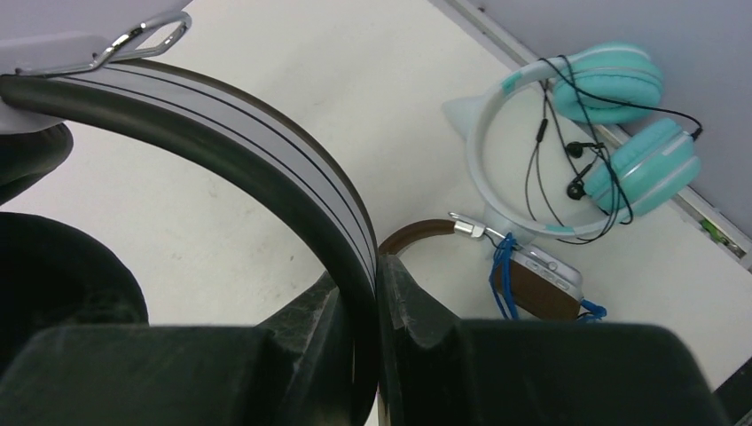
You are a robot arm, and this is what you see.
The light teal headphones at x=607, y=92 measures 17.6 cm across.
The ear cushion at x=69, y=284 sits 15.8 cm from the camera.
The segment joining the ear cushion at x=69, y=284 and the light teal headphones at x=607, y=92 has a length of 39.9 cm.
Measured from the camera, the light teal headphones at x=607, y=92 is 33.4 cm away.
